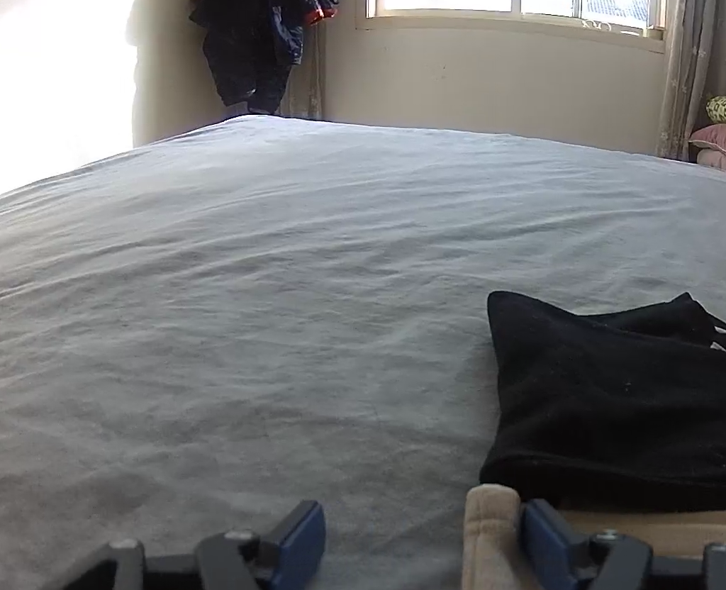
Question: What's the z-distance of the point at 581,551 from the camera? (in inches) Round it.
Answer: 4

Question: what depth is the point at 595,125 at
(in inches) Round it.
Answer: 83

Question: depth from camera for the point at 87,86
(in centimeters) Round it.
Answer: 166

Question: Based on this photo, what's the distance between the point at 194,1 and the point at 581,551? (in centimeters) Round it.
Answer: 256

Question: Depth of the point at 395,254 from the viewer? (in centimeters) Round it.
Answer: 40

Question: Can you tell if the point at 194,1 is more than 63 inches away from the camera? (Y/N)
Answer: Y.

